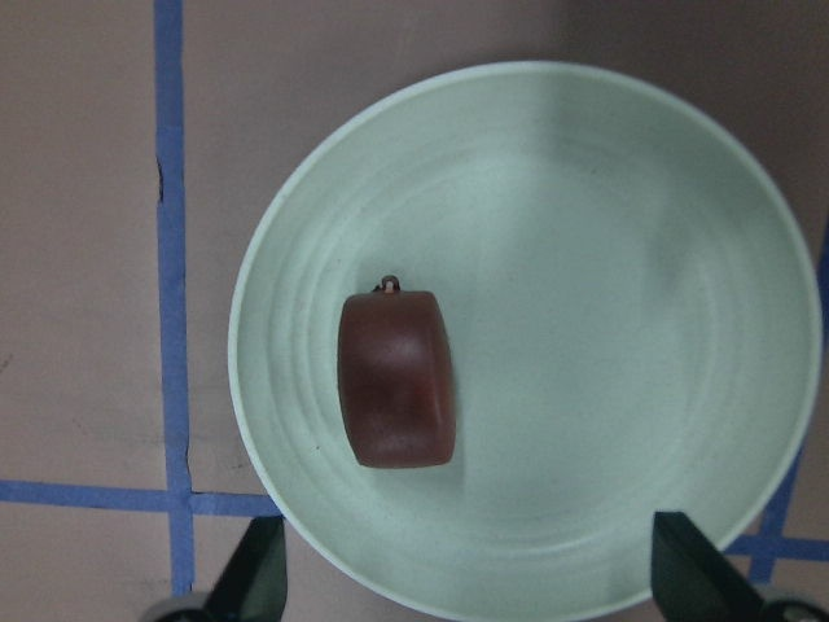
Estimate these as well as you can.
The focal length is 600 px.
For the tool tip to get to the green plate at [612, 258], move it 5.7 cm to the right, 7.1 cm up and 6.2 cm forward.
